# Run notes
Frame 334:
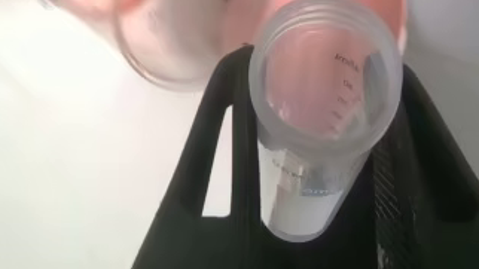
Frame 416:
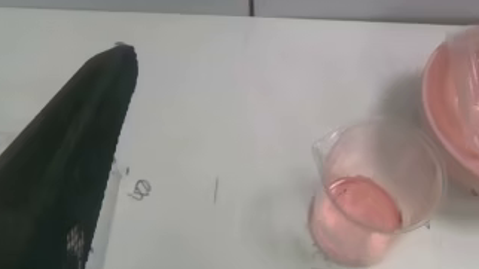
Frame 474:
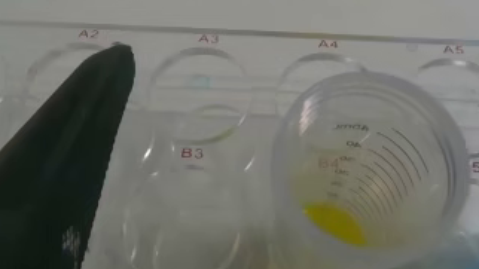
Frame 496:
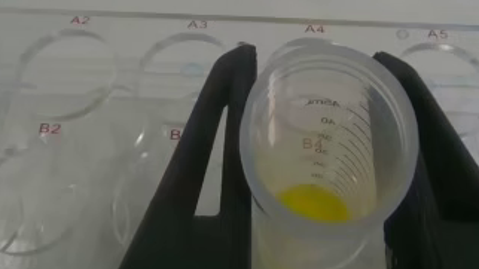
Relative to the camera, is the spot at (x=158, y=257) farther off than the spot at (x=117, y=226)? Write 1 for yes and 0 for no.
0
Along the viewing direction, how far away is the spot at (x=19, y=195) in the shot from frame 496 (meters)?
0.203 m
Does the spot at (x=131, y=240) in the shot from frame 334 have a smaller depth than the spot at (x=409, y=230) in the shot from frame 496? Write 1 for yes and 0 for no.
0
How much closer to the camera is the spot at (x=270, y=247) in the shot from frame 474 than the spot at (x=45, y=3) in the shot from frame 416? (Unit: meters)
0.323 m
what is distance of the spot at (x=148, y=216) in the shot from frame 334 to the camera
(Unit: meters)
0.387 m
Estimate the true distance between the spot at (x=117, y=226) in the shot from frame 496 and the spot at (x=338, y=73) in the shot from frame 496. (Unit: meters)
0.126 m
